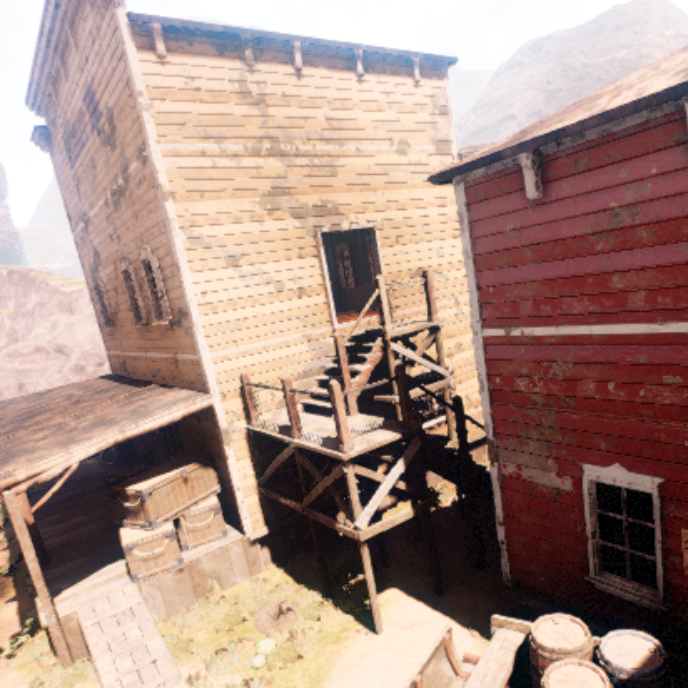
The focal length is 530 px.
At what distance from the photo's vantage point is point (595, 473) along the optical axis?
6180mm

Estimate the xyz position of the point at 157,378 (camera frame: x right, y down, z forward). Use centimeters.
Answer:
(-492, 100, 1464)

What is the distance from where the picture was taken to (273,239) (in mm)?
12052

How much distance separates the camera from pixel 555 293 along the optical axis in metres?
6.27

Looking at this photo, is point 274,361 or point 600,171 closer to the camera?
point 600,171

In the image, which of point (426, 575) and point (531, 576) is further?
point (426, 575)

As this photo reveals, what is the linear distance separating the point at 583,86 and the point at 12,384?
75.2m

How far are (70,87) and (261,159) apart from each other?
6184 millimetres

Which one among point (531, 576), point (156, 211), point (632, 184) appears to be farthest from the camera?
point (156, 211)

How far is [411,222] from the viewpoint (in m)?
14.2

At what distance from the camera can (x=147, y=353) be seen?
14778 millimetres

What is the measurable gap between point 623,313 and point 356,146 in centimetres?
915

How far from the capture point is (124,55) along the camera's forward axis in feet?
35.6

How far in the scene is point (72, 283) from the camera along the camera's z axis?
5679cm

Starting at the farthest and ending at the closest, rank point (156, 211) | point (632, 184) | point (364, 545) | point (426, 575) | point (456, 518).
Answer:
point (456, 518)
point (156, 211)
point (426, 575)
point (364, 545)
point (632, 184)

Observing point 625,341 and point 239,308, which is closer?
point 625,341

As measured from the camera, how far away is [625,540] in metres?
6.07

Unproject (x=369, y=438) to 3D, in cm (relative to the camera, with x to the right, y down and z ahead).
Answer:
(46, 164, 898)

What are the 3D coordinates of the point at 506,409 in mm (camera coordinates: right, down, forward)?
(2268, 936, 7211)

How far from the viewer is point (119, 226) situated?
551 inches

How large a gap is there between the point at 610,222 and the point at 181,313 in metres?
8.67

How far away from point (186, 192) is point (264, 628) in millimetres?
8446

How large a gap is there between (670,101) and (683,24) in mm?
94662
